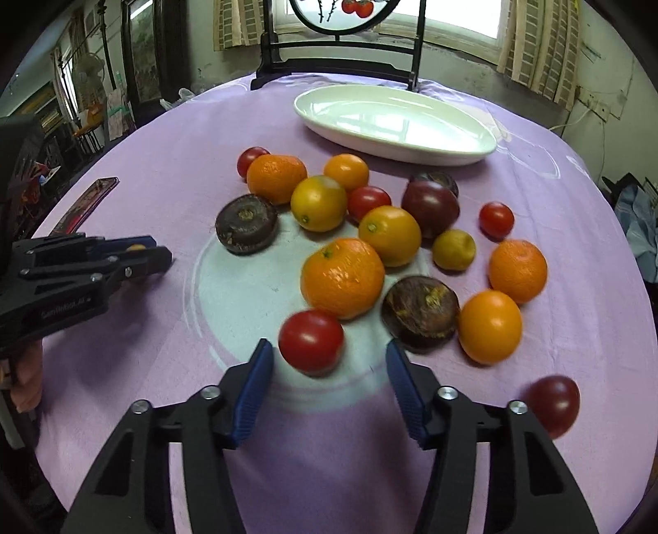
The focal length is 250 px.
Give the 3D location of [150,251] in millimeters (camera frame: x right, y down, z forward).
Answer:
(-119, -19, 135)

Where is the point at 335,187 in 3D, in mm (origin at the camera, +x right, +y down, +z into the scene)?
(3, -60, 156)

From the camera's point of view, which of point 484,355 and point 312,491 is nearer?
point 312,491

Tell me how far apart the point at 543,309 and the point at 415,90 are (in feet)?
1.579

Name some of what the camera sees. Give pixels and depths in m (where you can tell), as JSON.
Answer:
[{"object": "empty white oval plate", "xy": [452, 152], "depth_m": 0.182}, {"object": "dark red fruit", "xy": [553, 405]}, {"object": "red tomato", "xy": [311, 342], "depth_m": 0.105}]

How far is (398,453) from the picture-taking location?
9.6 centimetres

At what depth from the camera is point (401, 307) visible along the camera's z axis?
118 mm

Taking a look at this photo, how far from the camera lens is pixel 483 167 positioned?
23.7cm

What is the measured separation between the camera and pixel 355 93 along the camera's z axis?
319 millimetres

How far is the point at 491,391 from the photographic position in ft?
0.359

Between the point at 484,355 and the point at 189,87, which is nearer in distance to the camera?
the point at 484,355

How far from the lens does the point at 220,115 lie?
32.0cm

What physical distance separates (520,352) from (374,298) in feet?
0.340

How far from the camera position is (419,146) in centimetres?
18.1

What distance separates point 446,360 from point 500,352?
3.1 centimetres

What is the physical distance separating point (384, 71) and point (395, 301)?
0.518 meters

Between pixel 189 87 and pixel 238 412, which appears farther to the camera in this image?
pixel 189 87

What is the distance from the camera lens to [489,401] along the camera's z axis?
10.6 centimetres
